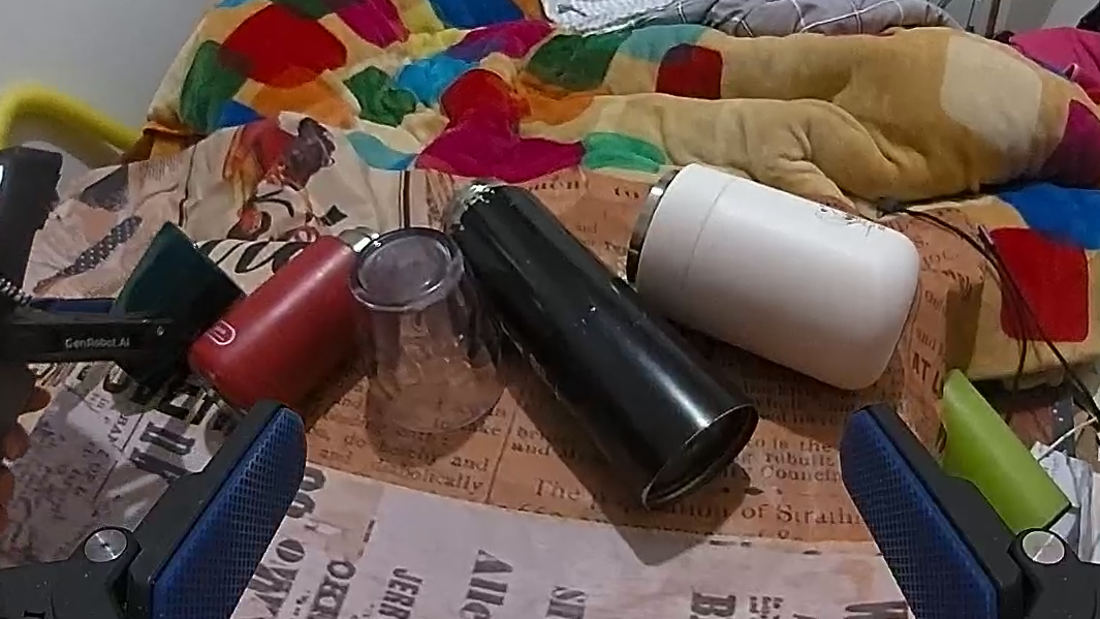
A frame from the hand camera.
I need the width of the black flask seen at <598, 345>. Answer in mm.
58 mm.
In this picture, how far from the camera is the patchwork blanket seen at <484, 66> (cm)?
80.9 cm.
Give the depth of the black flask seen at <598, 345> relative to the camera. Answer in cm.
27.2 cm.
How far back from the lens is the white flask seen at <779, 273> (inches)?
11.1 in.
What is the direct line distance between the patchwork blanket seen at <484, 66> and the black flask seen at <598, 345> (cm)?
61.0 cm.
